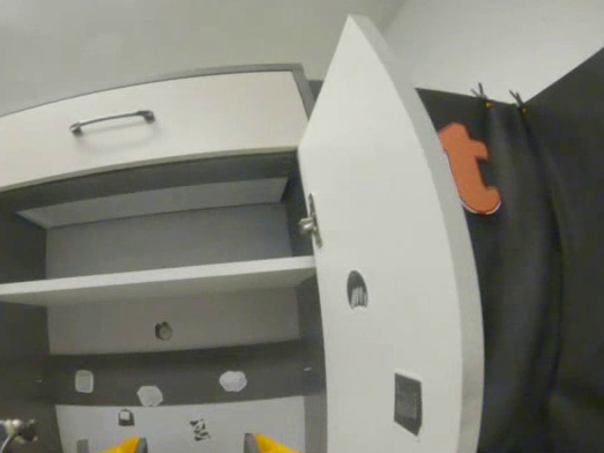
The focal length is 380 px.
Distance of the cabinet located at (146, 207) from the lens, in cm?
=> I'd estimate 63.4 cm.
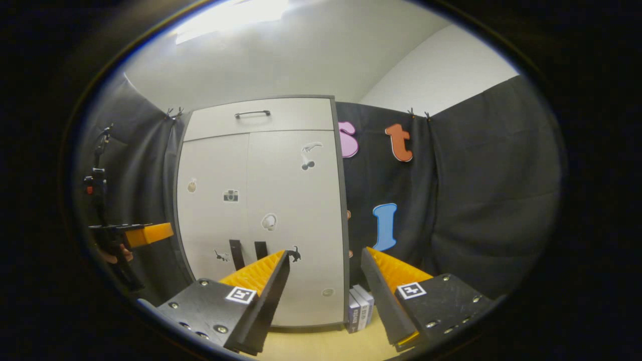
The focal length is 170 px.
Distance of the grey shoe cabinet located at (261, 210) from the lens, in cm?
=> I'd estimate 41.3 cm.
